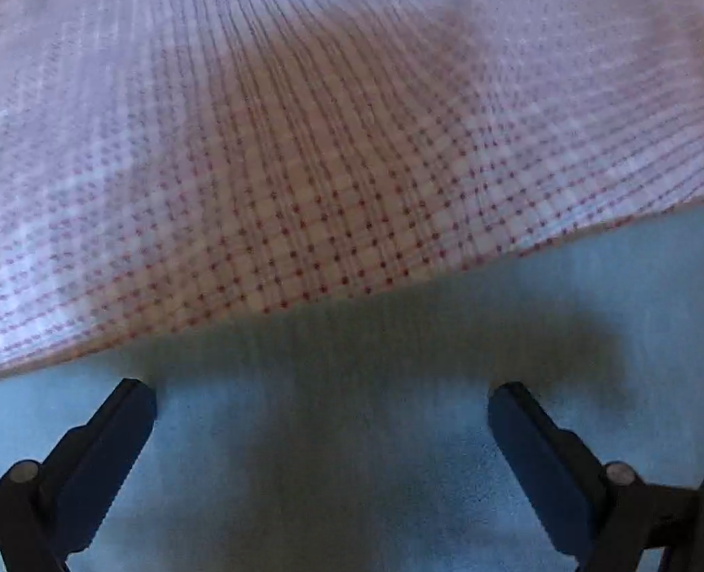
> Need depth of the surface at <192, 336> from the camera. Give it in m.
0.120 m.
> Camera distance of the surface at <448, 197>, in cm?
13.1 cm.
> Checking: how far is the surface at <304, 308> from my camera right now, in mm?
122 mm.
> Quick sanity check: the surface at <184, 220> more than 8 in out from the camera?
No.
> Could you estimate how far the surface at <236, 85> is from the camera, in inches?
6.0 in.
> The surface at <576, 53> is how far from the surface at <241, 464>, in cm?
21.5 cm.
